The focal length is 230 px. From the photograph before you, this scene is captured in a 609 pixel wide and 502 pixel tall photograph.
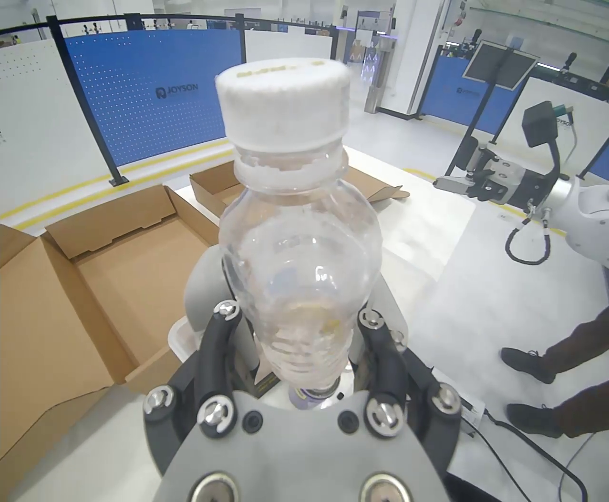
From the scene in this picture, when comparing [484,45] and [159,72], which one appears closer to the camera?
[484,45]

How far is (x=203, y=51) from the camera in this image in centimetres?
195.1

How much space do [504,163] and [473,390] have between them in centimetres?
108.9

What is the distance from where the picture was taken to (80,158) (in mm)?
1712

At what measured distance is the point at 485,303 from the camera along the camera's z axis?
1.348 metres

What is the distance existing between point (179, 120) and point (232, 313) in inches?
104.39

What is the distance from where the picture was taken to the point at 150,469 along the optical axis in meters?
0.211

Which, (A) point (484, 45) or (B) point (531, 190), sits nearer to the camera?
(B) point (531, 190)

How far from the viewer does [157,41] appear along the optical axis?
1675 millimetres

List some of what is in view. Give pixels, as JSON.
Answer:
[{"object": "clear bottle", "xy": [300, 247]}]

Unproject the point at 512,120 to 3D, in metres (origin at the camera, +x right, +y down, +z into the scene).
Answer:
(3.028, -1.914, 3.191)

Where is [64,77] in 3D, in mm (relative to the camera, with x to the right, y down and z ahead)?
(-1641, -1194, 1396)

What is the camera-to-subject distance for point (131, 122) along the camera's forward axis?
1.853m

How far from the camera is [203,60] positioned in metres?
1.992

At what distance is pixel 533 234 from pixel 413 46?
3364mm

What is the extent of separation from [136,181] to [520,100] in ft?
16.252

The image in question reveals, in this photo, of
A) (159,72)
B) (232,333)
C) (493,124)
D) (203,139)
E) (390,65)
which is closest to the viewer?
(232,333)

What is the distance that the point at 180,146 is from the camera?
89.21 inches
